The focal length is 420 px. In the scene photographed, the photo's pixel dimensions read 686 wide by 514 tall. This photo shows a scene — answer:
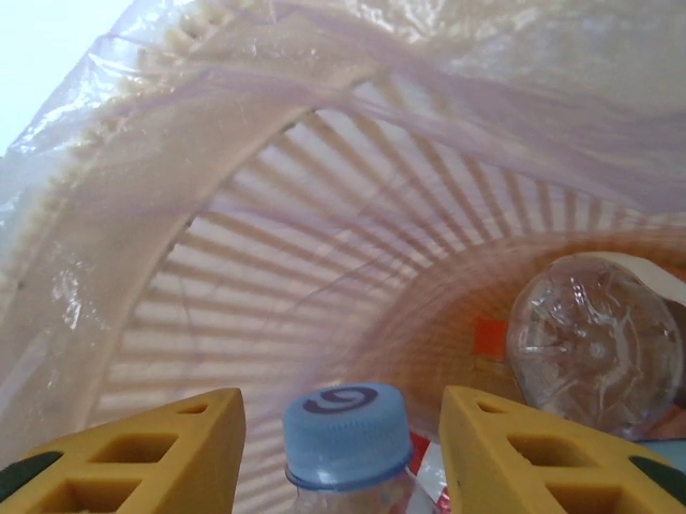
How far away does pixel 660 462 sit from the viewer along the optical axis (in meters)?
0.061

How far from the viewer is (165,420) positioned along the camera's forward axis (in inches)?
2.94

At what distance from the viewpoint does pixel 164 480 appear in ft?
0.189

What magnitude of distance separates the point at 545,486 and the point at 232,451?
0.058 meters

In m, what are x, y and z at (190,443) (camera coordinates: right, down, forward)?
(-0.024, 0.030, 0.067)

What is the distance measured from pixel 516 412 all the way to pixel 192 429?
0.058 metres

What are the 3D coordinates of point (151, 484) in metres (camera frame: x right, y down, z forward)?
(-0.026, 0.031, 0.057)

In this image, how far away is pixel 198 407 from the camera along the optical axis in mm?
82

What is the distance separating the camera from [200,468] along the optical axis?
2.67 inches

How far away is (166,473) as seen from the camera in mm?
59

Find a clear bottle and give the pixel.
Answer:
(595, 343)

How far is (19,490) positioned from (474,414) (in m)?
0.070

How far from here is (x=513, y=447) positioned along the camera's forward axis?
0.068 meters

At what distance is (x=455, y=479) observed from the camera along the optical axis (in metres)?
0.085
